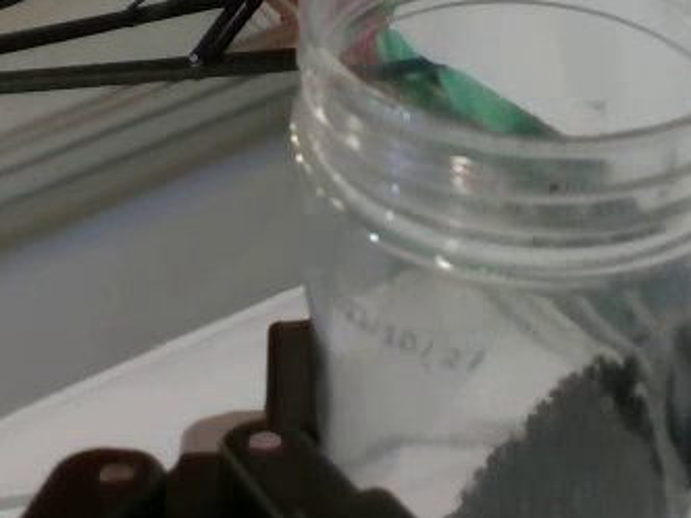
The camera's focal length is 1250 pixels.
Question: Given point (128,73) and point (200,481), return the one farther from the camera.
Answer: point (128,73)

Question: How far is point (554,259) from me, looking through this camera? A rough figure will do.
Answer: around 0.14 m

Question: Give the 3D distance separating point (125,38) and point (577,248). A rough figure will do.
Answer: around 1.25 m

